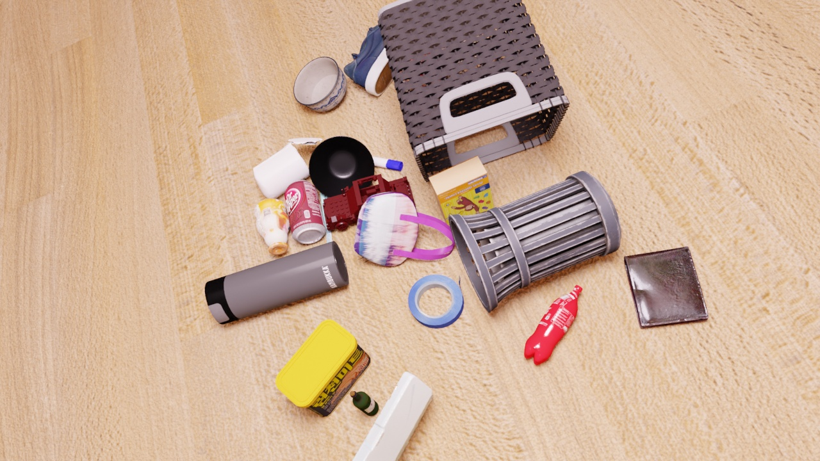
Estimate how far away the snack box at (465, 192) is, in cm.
101.1
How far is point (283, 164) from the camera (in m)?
1.12
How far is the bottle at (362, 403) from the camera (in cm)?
89.0
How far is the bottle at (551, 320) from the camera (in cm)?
91.3
